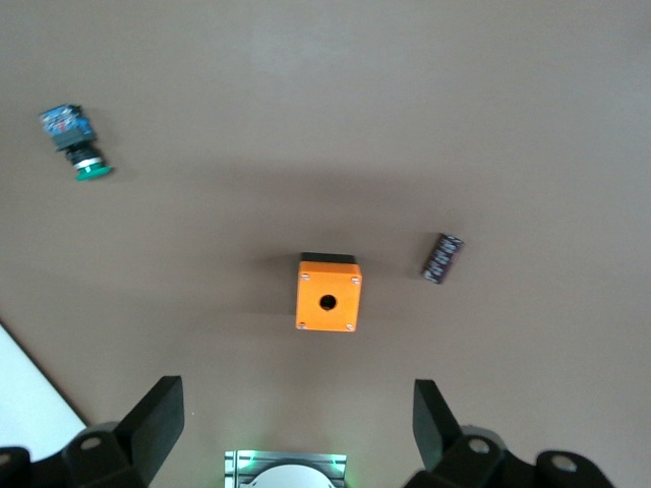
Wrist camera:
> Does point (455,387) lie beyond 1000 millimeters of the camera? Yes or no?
No
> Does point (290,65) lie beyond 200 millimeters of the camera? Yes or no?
Yes
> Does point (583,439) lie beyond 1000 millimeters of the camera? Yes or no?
No
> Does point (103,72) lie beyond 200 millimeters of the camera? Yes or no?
Yes
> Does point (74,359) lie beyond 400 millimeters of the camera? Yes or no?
Yes
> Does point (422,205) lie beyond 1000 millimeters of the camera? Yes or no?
No
